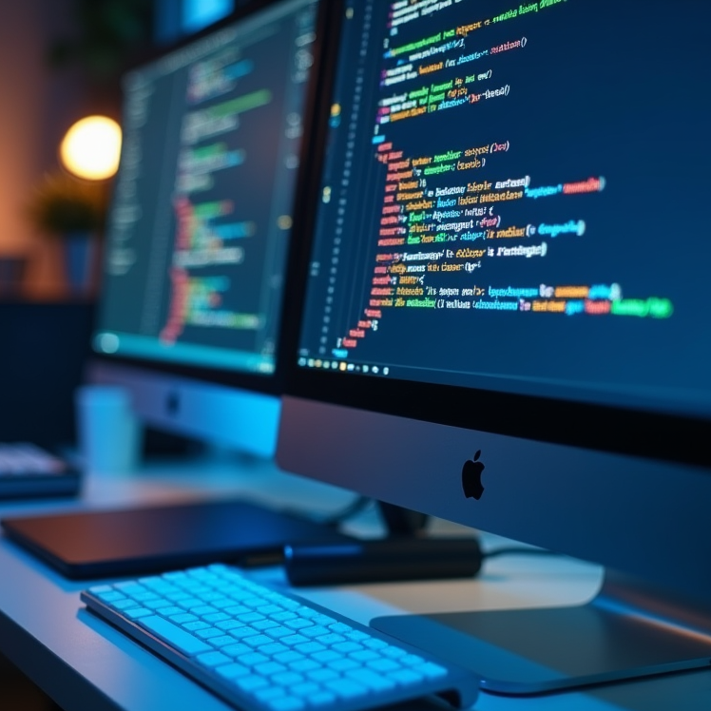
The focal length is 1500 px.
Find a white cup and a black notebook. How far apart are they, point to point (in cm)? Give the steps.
White cup: pixel (106, 430), depth ≈ 151.9 cm
Black notebook: pixel (163, 538), depth ≈ 114.5 cm
Gap across the image ≈ 12.0 cm
Depth gap = 151.9 − 114.5 = 37.4 cm
Distance = √(gap across the image² + depth gap²) = √(12.0² + 37.4²) = 39.3 cm
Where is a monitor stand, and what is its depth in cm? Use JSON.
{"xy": [581, 637], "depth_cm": 95.5}
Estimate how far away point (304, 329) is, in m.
1.093
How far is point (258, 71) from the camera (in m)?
1.305
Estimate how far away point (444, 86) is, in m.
1.000
